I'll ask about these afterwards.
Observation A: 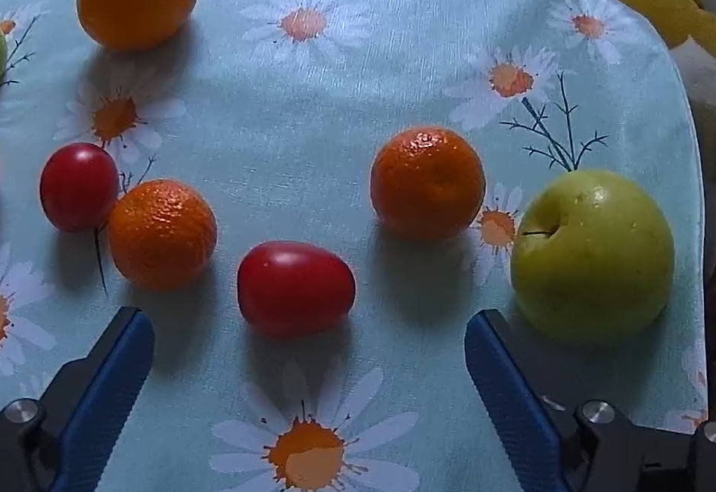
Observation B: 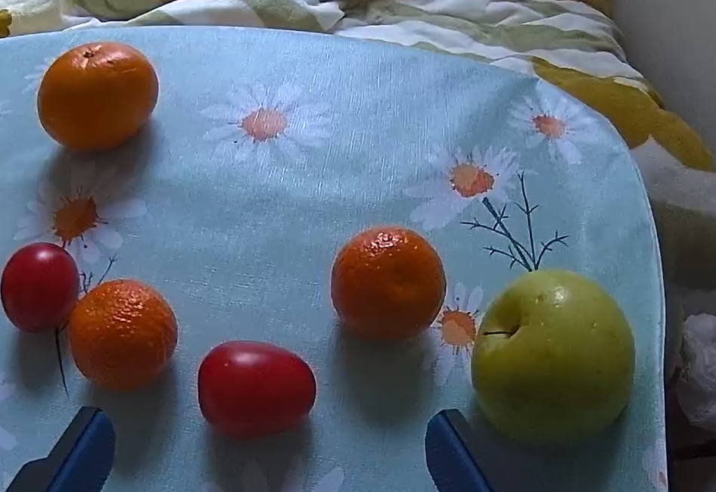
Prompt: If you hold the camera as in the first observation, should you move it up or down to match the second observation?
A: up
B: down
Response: A

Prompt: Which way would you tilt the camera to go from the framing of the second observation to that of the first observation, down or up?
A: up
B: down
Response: B

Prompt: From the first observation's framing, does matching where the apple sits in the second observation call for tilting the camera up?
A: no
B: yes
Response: B

